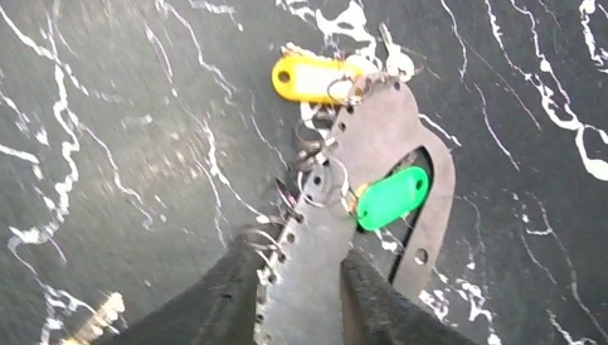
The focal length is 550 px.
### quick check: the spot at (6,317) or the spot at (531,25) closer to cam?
The spot at (6,317).

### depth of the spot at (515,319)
29.0 cm.

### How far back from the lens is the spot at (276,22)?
28.0 cm.

